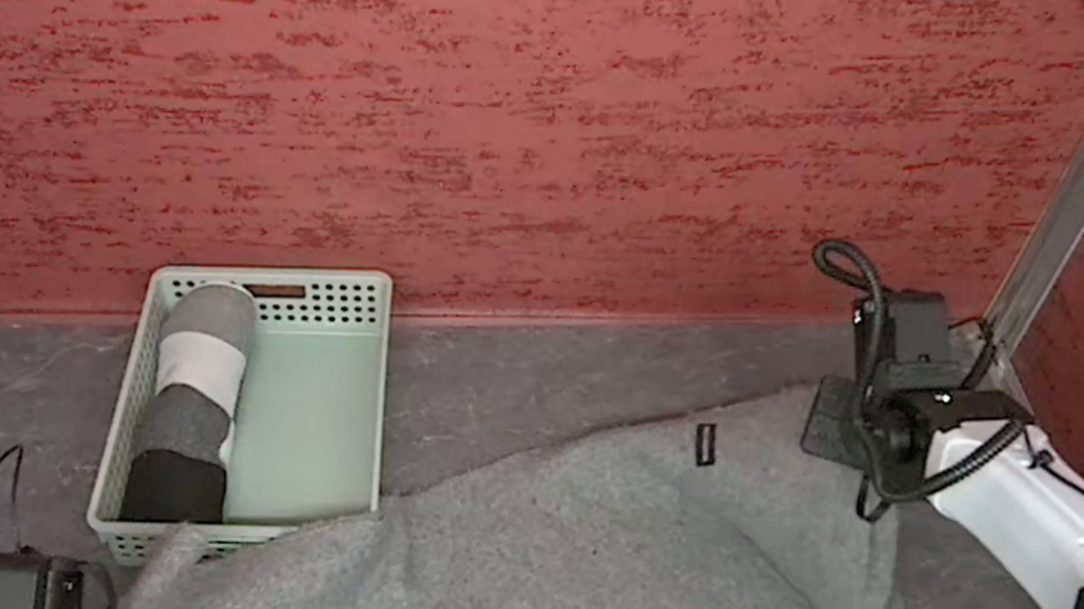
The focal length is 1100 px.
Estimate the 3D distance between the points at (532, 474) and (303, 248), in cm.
35.0
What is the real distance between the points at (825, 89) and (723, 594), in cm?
48.1
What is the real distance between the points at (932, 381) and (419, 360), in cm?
57.4
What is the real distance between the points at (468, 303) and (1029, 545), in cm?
74.2
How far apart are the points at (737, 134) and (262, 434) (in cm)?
55.8
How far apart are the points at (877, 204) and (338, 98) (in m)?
0.56
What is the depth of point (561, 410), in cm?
116.1
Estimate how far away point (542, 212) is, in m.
1.14
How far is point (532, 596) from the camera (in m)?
1.01
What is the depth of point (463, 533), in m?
1.05
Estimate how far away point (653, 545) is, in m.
1.04
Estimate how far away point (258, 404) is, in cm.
116.8
